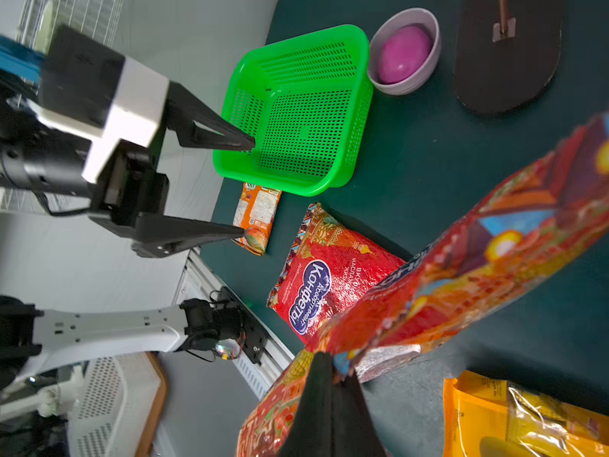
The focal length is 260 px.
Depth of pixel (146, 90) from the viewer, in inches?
about 5.9 inches
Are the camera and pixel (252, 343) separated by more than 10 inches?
yes
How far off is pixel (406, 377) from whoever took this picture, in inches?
about 14.5 inches
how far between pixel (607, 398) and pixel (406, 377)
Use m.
about 0.209 meters
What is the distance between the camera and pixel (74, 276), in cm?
about 66.6 centimeters
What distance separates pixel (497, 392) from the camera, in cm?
about 26.1 centimeters
